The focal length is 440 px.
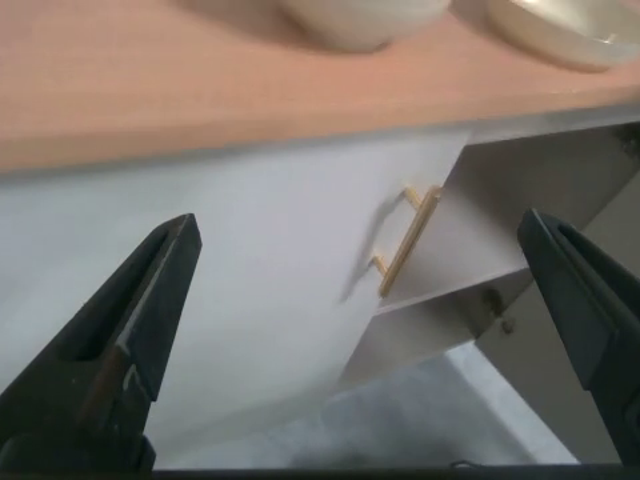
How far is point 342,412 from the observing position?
855 millimetres

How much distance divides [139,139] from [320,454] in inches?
30.00

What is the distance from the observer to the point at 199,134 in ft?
0.617

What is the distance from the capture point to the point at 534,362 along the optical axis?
0.774 meters

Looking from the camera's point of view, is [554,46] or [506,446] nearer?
[554,46]

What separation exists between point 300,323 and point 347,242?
0.127m

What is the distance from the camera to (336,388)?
0.765 m

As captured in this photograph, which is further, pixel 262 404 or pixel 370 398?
pixel 370 398

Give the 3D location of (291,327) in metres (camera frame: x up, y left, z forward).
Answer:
(-0.089, 0.029, 0.447)

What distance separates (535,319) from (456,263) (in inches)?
8.78

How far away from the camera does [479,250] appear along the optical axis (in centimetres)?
67.9

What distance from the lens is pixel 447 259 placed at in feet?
2.135

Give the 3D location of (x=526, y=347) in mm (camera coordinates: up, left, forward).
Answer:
(-196, -378, 781)

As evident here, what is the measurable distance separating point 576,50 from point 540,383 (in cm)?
65.5

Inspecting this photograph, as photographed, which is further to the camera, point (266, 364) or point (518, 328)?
point (518, 328)

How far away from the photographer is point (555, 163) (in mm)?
663

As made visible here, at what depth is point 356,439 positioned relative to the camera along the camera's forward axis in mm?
829
